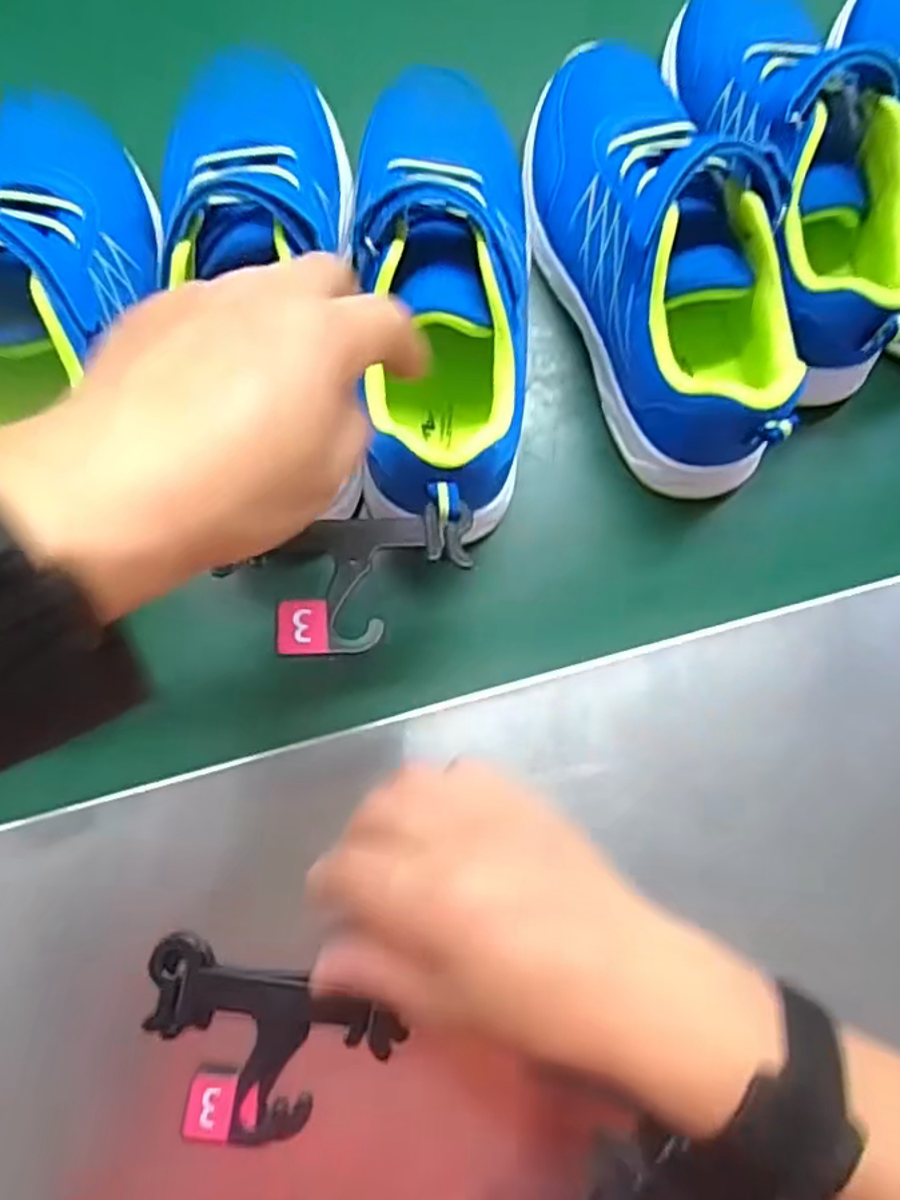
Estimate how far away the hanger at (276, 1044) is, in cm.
31.5
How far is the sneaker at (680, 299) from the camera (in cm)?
37.6
